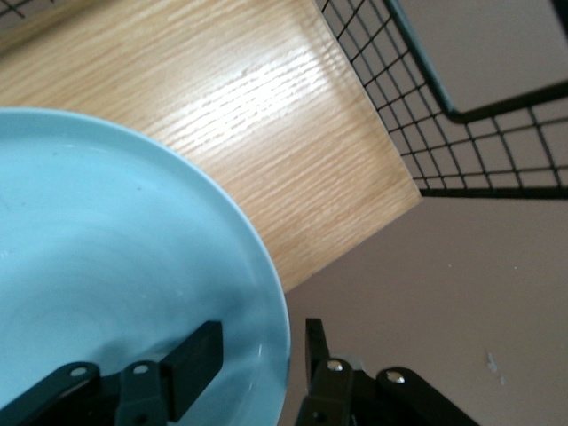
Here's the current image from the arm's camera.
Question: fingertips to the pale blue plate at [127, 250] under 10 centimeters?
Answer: Yes

